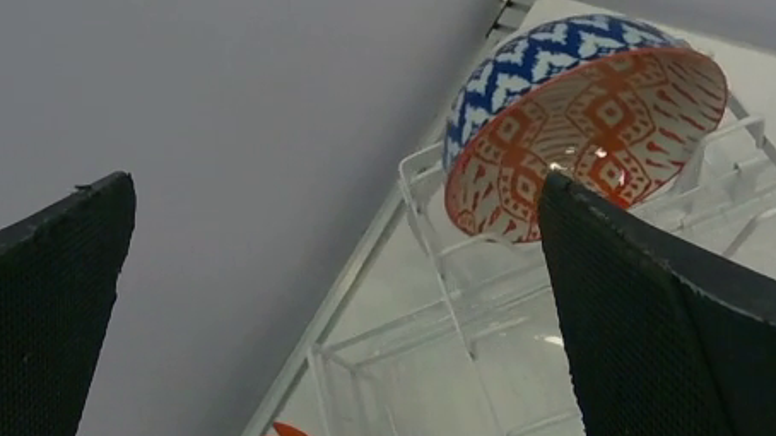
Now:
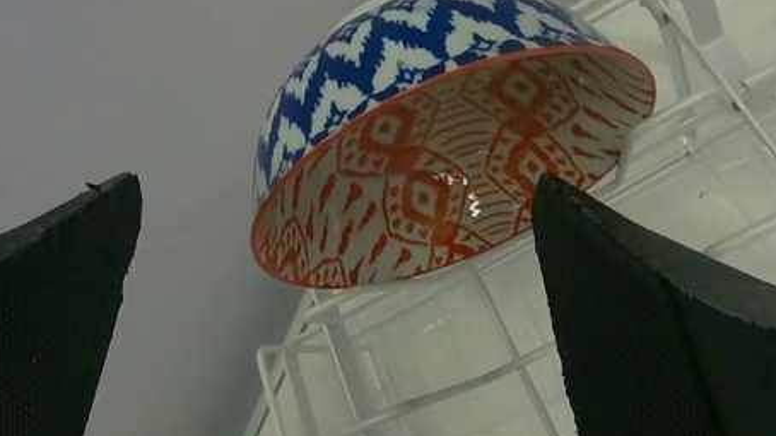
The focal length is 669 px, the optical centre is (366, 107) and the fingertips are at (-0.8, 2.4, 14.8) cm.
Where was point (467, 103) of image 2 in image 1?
[567, 120]
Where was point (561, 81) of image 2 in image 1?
[644, 108]
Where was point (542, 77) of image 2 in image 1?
[629, 105]
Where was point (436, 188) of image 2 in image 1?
[534, 182]
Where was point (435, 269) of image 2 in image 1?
[530, 241]
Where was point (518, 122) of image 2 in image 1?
[603, 140]
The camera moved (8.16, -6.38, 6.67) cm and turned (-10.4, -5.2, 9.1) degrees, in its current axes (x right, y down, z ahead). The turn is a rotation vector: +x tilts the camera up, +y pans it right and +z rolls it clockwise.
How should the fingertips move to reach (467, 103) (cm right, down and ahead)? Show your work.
Same point in image 1: (567, 120)
Lens distortion: small
Without the rotation = (567, 120) rotated by (10.4, 5.2, -9.1) degrees = (629, -42)
Disparity in x = 629 - 467 = 162 px
Pixels from centre = 629 - 366 = 263 px
Depth = (focal length * move right - pixels from centre * move ahead) / disparity = (669 * 8.16 - 263 * 6.67) / 162 = (5459.04 - 1754.21) / 162 = 3704.83 / 162 = 22.9 cm
Right of the camera = (x - centre x) * depth / focal length = (467 - 366) * 22.9 / 669 = 3.5 cm
Down from the camera = (y - centre y) * depth / focal length = (103 - 107) * 22.9 / 669 = -0.1 cm
From the fingertips = (right, down, depth) - fingertips = (3.5, -0.1, 22.9) - (-0.8, 2.4, 14.8) = (4.3, -2.5, 8.1) cm
Is that point where the fingertips would close? no
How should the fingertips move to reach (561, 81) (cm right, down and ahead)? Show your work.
Same point in image 1: (644, 108)
Lens distortion: small
Without the rotation = (644, 108) rotated by (10.4, 5.2, -9.1) degrees = (712, -70)
Disparity in x = 712 - 561 = 151 px
Pixels from centre = 712 - 366 = 346 px
Depth = (focal length * move right - pixels from centre * move ahead) / disparity = (669 * 8.16 - 346 * 6.67) / 151 = (5459.04 - 2307.82) / 151 = 3151.22 / 151 = 20.9 cm
Right of the camera = (x - centre x) * depth / focal length = (561 - 366) * 20.9 / 669 = 6.1 cm
Down from the camera = (y - centre y) * depth / focal length = (81 - 107) * 20.9 / 669 = -0.8 cm
From the fingertips = (right, down, depth) - fingertips = (6.1, -0.8, 20.9) - (-0.8, 2.4, 14.8) = (6.9, -3.2, 6.1) cm
Is that point where the fingertips would close? no
